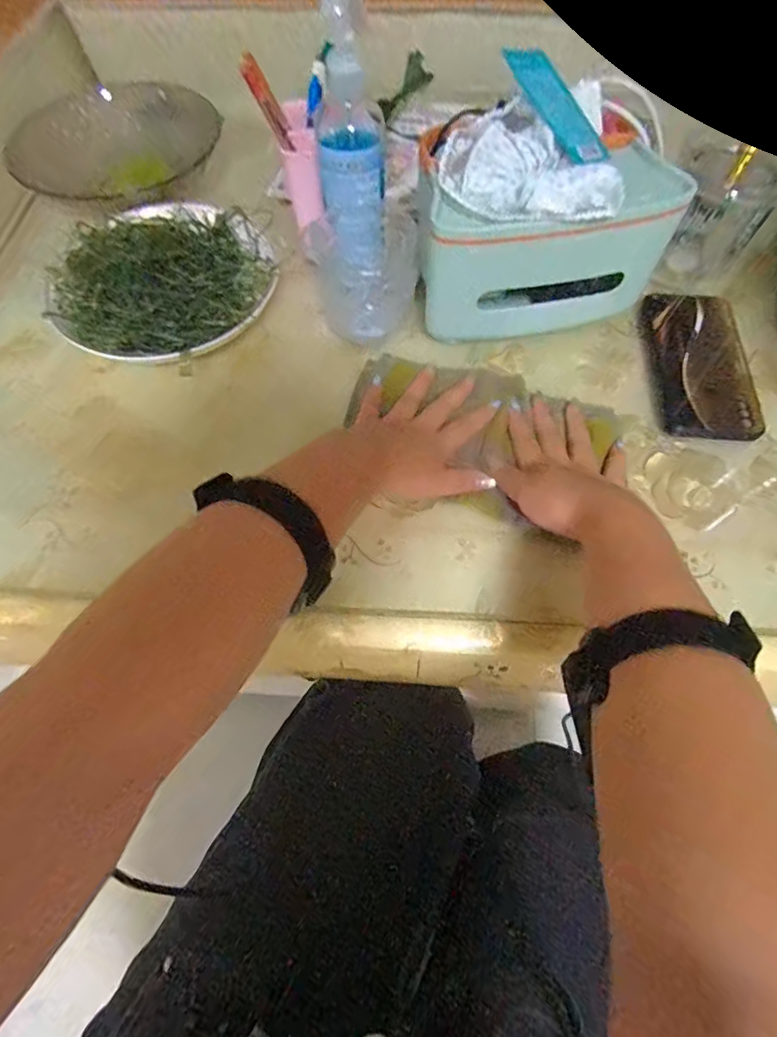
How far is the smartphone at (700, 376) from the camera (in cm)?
43.5
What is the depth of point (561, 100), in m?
0.359
